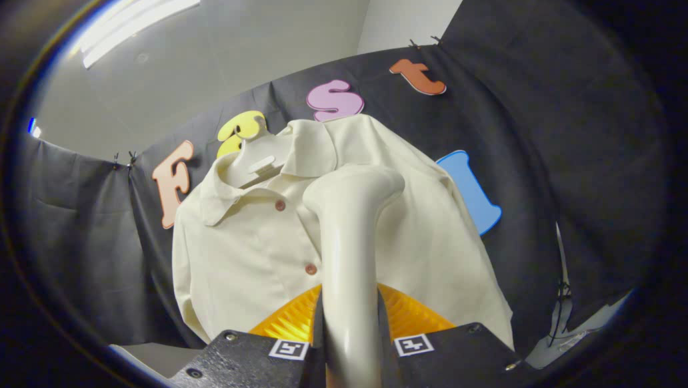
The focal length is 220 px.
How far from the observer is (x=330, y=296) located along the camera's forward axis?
11.0 cm

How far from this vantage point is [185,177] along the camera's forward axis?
0.633 m

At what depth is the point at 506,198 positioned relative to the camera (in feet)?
1.808

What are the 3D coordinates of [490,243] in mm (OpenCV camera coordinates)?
(435, 172, 533)

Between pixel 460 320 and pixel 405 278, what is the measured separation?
0.333 feet

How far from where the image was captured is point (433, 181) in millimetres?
268

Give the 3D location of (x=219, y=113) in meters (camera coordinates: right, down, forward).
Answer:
(-0.534, -0.388, 0.759)

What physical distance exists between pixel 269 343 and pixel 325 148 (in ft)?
0.922

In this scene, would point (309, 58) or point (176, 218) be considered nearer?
point (176, 218)

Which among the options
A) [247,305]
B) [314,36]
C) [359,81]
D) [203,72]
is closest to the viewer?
[247,305]

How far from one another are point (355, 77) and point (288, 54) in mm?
1501

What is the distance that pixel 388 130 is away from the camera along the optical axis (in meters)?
0.326

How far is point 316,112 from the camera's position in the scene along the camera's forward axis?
72.7cm

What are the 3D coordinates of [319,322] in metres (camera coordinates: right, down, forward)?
(-0.013, 0.074, 0.092)

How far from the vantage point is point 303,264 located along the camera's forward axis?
0.240m

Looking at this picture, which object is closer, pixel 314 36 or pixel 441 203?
pixel 441 203

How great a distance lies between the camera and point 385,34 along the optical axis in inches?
53.77

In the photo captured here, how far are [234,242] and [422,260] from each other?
0.782ft

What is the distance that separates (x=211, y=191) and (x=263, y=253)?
13.1 cm

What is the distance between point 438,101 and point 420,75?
0.192 meters

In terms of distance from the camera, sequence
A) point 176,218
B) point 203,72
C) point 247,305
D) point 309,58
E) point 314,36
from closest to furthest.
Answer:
point 247,305, point 176,218, point 203,72, point 314,36, point 309,58

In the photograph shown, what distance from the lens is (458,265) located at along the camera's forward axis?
222 mm
